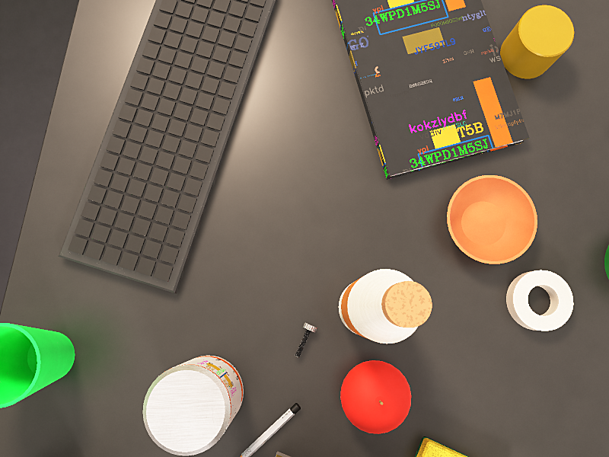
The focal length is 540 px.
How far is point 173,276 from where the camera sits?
1.856ft

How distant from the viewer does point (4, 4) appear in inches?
57.78

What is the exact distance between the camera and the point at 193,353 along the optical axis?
1.861ft

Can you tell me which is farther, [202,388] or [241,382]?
[241,382]

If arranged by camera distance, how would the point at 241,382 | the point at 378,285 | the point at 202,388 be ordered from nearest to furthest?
the point at 378,285 → the point at 202,388 → the point at 241,382

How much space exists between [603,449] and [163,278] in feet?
1.591

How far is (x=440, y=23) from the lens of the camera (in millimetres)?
608

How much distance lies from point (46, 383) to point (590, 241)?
1.880ft

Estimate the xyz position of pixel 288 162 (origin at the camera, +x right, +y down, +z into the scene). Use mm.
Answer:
(-17, -73, 599)

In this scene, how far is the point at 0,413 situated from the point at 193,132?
0.354 meters

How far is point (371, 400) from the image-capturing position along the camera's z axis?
1.641ft

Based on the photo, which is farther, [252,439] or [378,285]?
[252,439]

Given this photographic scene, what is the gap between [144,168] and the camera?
0.580 m

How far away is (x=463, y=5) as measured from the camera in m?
0.611

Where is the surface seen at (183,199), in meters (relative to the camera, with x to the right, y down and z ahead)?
(-0.128, -0.031, 0.575)

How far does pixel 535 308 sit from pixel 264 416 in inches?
12.09

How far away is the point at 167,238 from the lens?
1.866 ft
